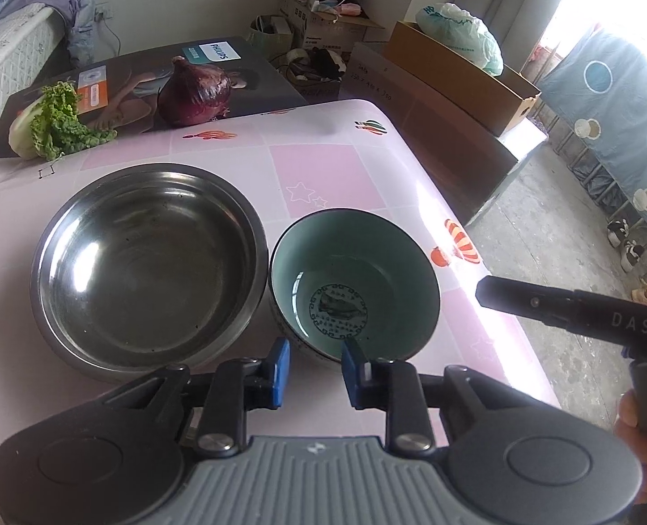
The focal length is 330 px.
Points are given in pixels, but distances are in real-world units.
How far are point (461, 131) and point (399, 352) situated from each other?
0.720 meters

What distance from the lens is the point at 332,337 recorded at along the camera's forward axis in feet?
0.762

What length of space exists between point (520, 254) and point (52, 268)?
52.20 inches

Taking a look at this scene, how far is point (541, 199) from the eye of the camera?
1.387 metres

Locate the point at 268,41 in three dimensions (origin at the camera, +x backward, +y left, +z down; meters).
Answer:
(-1.180, 0.228, -0.944)

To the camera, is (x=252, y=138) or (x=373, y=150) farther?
(x=373, y=150)

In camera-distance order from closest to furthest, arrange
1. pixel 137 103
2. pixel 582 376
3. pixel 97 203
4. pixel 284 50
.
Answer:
pixel 97 203
pixel 137 103
pixel 582 376
pixel 284 50

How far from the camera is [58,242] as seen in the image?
18.4 cm

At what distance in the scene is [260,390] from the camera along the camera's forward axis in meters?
0.096

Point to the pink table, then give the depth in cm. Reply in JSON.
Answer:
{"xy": [325, 172], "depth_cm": 33.8}

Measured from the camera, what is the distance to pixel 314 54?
1223 mm

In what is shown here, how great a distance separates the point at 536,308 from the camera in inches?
5.82

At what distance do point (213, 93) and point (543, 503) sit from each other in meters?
0.453

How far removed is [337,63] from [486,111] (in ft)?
2.587

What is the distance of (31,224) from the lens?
222 millimetres

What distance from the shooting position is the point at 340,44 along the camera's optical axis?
1.252m

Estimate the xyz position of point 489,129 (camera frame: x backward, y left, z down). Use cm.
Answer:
(-68.9, -40.1, -32.1)

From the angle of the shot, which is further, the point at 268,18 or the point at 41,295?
the point at 268,18
